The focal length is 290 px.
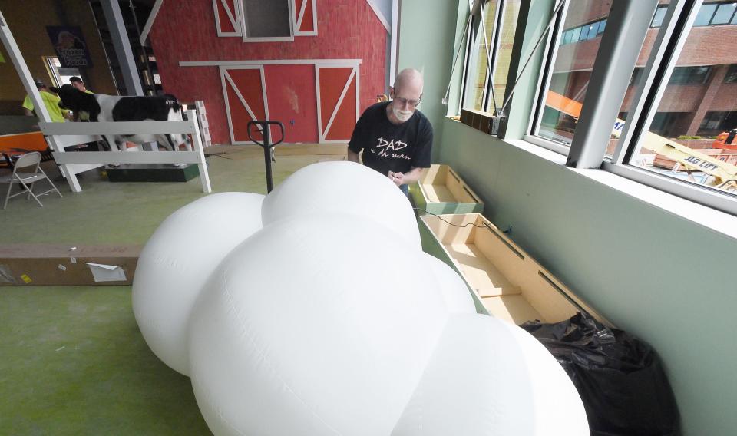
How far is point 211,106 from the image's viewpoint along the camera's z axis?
7.08m

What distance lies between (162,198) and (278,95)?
4.25 m

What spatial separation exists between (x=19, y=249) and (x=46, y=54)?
912 cm

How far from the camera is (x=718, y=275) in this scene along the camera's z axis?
0.99 meters

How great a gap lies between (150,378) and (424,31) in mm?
4689

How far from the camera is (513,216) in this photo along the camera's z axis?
2.34m

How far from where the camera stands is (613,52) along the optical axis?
145cm

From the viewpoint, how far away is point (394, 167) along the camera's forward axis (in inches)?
96.1

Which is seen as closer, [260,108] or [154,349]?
[154,349]

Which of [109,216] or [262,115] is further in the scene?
[262,115]

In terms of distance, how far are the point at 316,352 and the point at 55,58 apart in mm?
11681

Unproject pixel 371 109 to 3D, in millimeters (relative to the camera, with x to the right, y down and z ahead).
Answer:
(29, -915, 2402)

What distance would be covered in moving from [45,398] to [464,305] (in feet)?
6.39

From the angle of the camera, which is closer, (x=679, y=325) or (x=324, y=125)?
(x=679, y=325)

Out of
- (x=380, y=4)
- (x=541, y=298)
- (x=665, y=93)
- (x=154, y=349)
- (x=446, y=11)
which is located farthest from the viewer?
(x=380, y=4)

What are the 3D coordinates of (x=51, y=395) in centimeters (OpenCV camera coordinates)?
(-149, 84, 134)

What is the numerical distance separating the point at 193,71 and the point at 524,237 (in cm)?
794

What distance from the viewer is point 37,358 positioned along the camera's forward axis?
152 cm

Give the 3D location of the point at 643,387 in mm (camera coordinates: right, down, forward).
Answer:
(1082, 666, 1121)

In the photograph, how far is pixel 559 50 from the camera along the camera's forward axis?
2.25m

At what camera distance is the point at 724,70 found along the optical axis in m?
1.22

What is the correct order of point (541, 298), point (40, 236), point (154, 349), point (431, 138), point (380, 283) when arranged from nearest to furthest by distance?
point (380, 283), point (154, 349), point (541, 298), point (431, 138), point (40, 236)

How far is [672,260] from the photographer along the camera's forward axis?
1.14 meters
